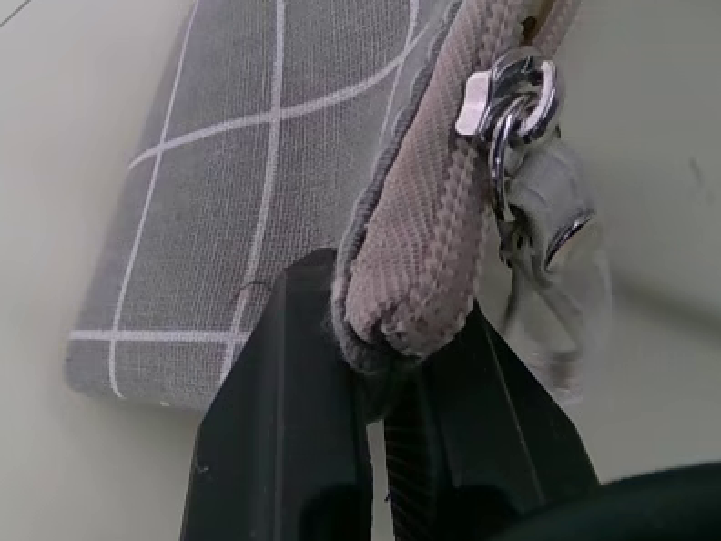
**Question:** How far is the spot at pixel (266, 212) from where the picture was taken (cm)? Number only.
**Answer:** 12.1

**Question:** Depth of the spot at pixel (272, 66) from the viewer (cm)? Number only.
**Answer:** 13.1

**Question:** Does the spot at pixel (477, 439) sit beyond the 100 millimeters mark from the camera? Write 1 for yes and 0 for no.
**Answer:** 0

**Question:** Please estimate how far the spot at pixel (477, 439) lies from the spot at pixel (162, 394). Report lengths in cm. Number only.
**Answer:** 8.4

